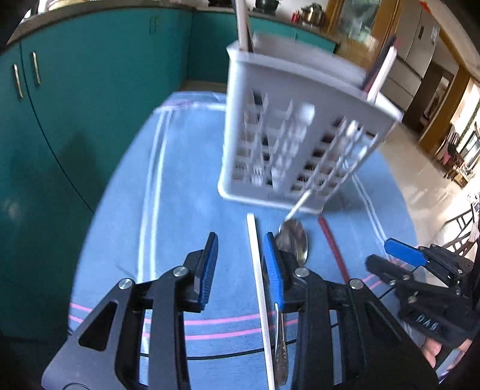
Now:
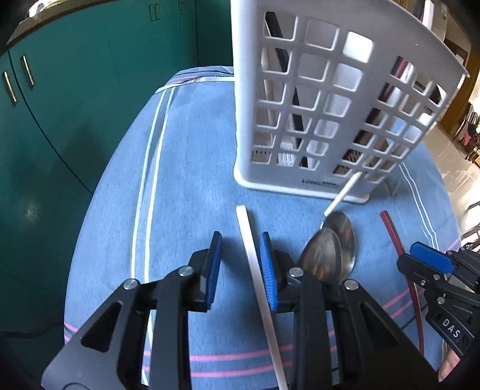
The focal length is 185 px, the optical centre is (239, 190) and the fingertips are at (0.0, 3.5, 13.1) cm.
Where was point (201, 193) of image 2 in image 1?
[194, 202]
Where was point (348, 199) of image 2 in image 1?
[304, 210]
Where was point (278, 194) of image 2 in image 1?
[250, 205]
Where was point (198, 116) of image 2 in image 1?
[191, 138]
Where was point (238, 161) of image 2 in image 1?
[222, 179]
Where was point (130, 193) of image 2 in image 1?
[137, 197]
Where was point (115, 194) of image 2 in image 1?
[124, 198]
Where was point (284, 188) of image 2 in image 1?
[255, 200]
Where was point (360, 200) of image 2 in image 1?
[315, 211]
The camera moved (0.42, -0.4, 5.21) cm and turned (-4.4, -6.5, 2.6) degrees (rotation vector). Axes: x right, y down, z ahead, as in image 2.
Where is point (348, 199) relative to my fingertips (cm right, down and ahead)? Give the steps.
In image 1: (304, 210)
Lens distortion: too large to triangulate
Estimated depth: about 14.5 cm
Right of the camera: about 9.8 cm
Down from the camera: about 0.8 cm
Offset = (right, down, depth) - fingertips = (9.8, 0.8, 14.5) - (0.0, 3.5, 13.1) = (9.8, -2.7, 1.4) cm
Between the fingers? no
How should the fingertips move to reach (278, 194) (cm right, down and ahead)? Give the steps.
In image 1: (250, 205)
Lens distortion: small
Without the rotation = (250, 205) rotated by (4.4, 6.5, -2.6) degrees = (272, 190)
Parallax in x = 272 - 278 = -6 px, too small to triangulate
Estimated depth: about 14.9 cm
Right of the camera = (x - centre x) * depth / focal length = (278 - 239) * 14.9 / 185 = 3.1 cm
Down from the camera = (y - centre y) * depth / focal length = (194 - 190) * 14.9 / 185 = 0.3 cm
Offset = (right, down, depth) - fingertips = (3.1, 0.3, 14.9) - (0.0, 3.5, 13.1) = (3.1, -3.2, 1.8) cm
Between the fingers? no
